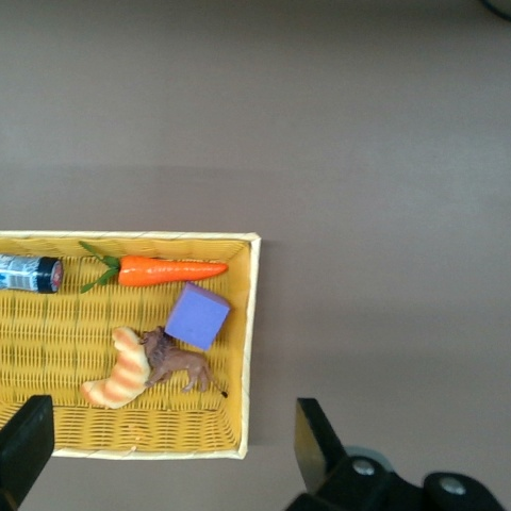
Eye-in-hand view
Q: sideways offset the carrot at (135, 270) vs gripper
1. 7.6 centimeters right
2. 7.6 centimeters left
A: 2.
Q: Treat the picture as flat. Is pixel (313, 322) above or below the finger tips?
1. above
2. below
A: 1.
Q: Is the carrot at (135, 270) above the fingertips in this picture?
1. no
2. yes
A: 2.
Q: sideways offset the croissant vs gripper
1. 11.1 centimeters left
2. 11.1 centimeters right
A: 1.
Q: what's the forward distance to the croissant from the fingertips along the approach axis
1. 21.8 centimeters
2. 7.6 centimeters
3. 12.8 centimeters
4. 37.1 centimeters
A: 4.
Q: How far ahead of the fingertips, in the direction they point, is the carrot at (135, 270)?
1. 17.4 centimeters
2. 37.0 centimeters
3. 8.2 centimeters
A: 2.
